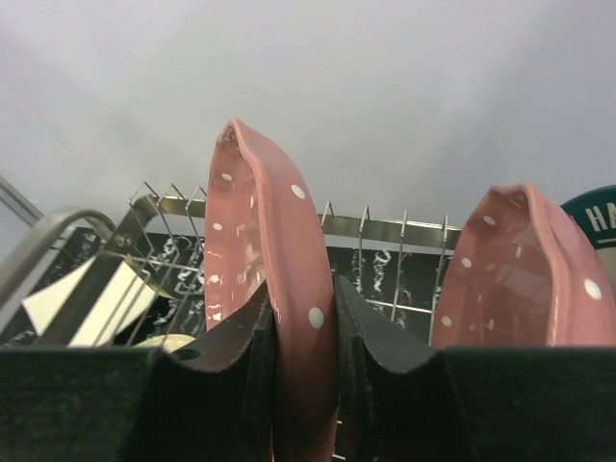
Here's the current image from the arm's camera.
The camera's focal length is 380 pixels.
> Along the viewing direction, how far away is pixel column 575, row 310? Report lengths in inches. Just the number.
4.9
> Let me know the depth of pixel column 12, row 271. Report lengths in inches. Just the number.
10.3
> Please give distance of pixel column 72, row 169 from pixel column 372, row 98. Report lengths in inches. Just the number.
23.3
